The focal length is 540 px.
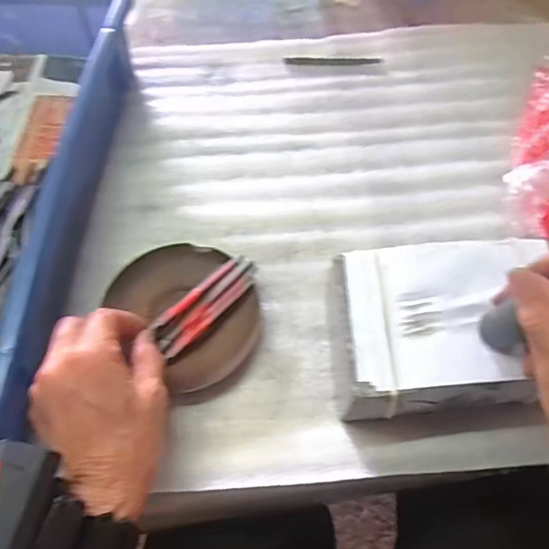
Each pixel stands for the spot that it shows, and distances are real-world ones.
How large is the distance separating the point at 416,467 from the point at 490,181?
243 millimetres

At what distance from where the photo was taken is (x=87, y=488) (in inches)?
11.05

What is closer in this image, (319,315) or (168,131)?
(319,315)

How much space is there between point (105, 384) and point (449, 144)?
1.180ft

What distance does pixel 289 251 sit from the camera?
429 millimetres

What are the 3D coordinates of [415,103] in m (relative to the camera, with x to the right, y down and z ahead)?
(0.134, -0.162, 0.509)

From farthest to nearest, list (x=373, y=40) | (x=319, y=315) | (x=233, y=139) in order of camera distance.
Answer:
(x=373, y=40) → (x=233, y=139) → (x=319, y=315)

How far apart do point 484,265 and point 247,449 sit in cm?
19.8

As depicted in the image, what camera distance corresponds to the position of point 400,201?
1.479 ft

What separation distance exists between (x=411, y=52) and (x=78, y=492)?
48.5 cm

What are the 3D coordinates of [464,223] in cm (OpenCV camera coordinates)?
(15.2, -4.1, 42.7)

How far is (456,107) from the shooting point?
0.503m

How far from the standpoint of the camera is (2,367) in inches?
12.17

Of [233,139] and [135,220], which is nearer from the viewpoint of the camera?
[135,220]

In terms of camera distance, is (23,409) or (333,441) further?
(333,441)

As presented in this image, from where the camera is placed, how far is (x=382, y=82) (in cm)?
52.4

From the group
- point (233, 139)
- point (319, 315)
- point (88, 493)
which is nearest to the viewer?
point (88, 493)

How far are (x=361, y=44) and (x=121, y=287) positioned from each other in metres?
0.349

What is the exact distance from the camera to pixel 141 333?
356mm

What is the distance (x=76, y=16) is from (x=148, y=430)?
0.417m

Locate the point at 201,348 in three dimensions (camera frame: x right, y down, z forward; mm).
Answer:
(-53, 53, 386)

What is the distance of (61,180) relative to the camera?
38.7cm

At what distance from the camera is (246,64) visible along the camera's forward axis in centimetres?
54.1
